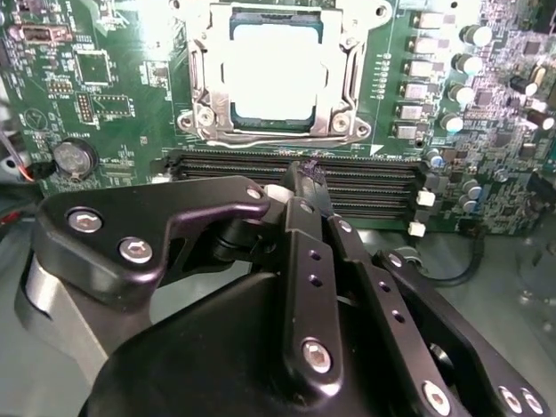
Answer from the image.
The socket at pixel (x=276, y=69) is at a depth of 165 millimeters.
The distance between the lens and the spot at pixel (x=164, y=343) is 61 millimeters.
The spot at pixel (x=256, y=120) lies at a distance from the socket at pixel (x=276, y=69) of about 27 millimeters.
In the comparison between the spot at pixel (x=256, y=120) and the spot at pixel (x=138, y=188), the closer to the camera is the spot at pixel (x=138, y=188).
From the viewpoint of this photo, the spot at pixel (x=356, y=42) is 161 millimeters away.
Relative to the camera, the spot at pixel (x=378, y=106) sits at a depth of 180 millimeters.
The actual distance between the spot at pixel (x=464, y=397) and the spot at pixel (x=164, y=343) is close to 72 millimeters.
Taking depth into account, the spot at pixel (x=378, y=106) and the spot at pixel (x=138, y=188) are 134 millimeters apart.
